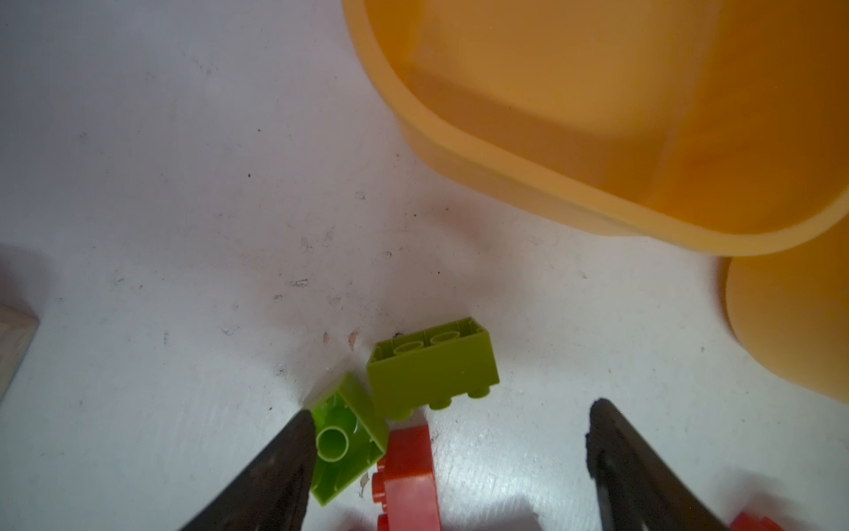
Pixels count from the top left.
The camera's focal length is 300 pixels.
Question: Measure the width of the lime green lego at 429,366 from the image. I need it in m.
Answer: About 0.034 m.

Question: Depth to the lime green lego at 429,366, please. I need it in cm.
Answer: That's 11.5 cm.

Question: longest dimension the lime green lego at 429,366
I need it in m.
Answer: About 0.048 m, I think.

